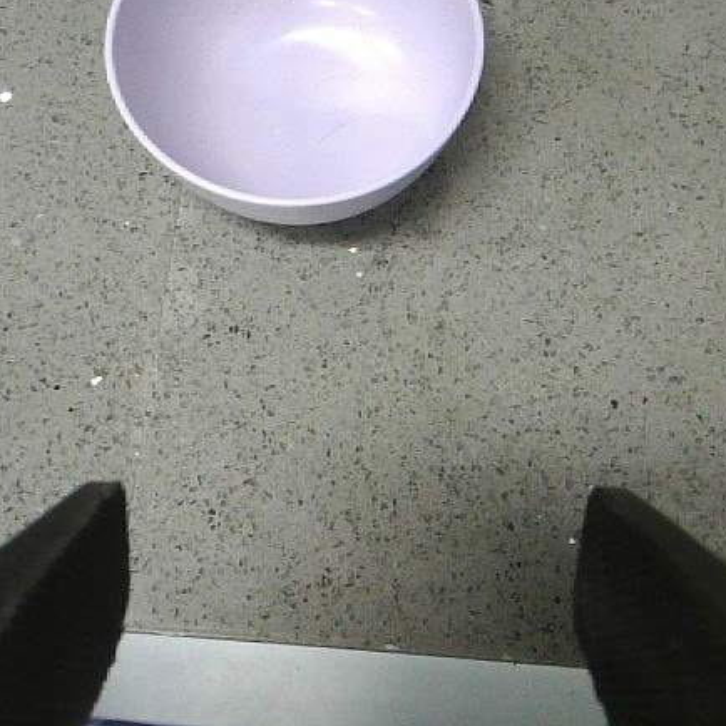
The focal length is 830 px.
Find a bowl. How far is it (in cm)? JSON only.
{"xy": [296, 89], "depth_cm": 34.4}
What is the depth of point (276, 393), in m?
0.310
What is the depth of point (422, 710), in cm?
27.7
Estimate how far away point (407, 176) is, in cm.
27.8
